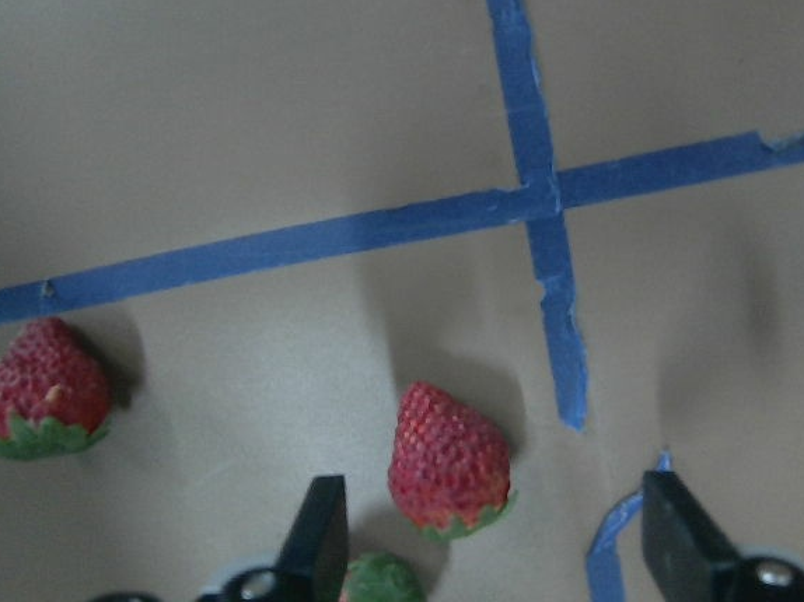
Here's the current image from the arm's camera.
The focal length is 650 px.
The red strawberry seen at <448, 472> has a width of 1.1 inches.
The red strawberry seen at <448, 472> sits 6.0 inches from the camera.
